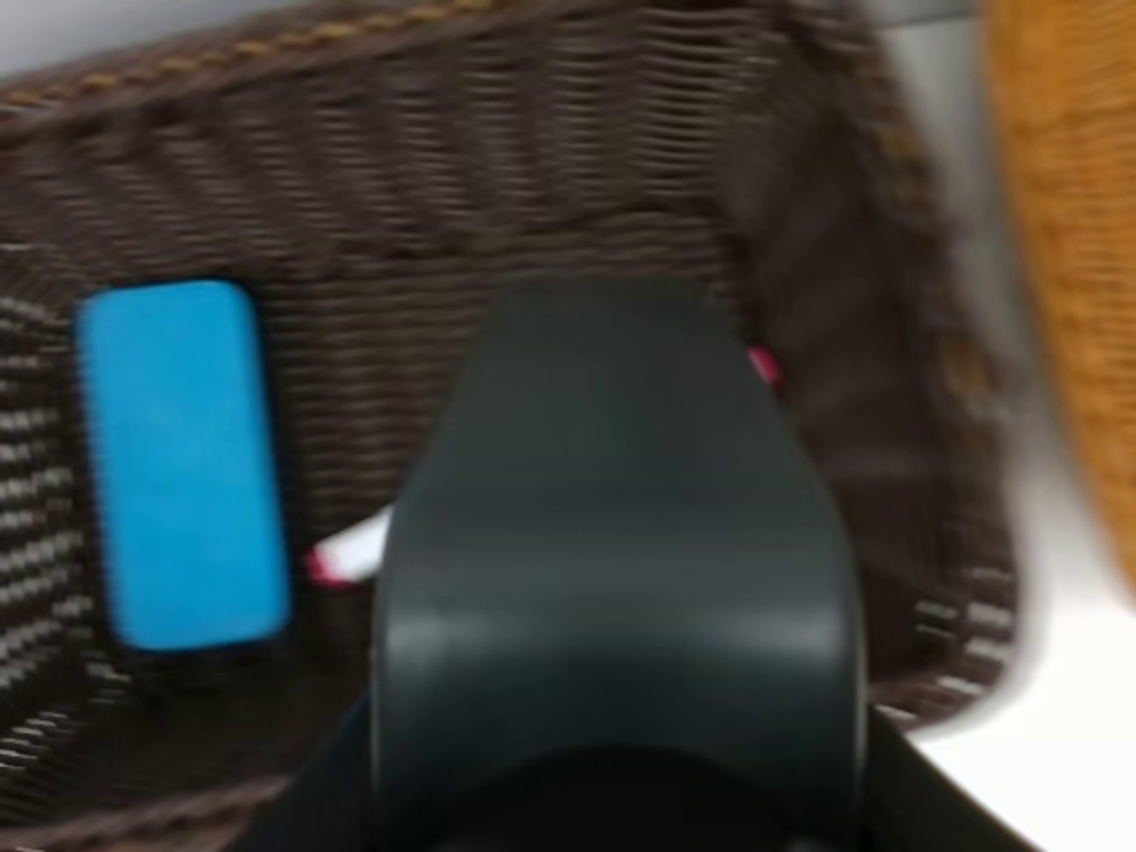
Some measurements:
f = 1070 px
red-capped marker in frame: yes
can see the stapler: no
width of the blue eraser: 58 mm
